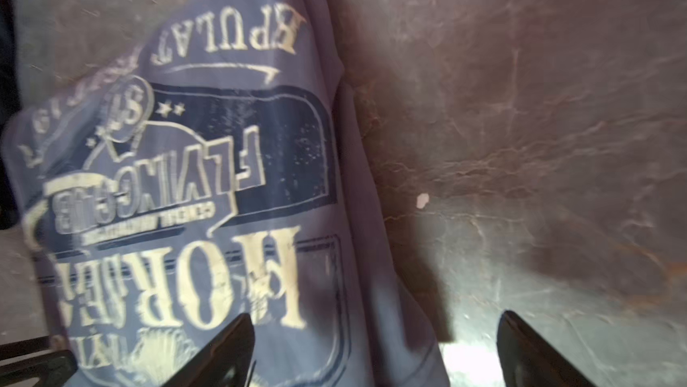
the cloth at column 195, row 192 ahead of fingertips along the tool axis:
5.1 centimeters
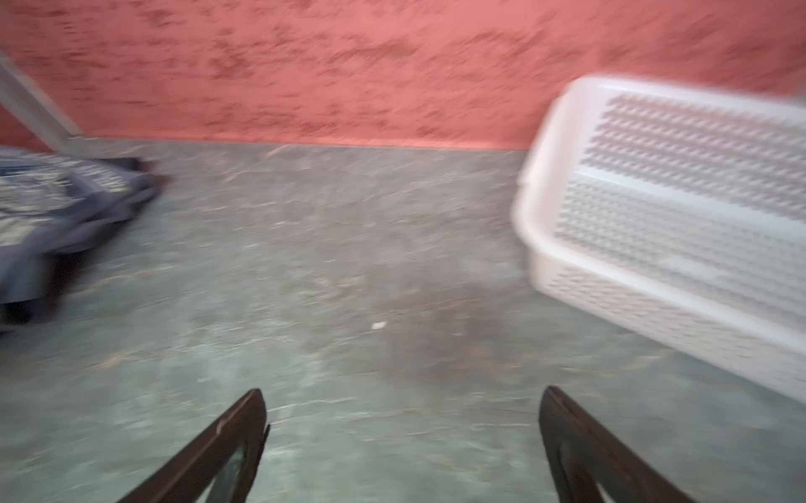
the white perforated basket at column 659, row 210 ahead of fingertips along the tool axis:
25.0 centimeters
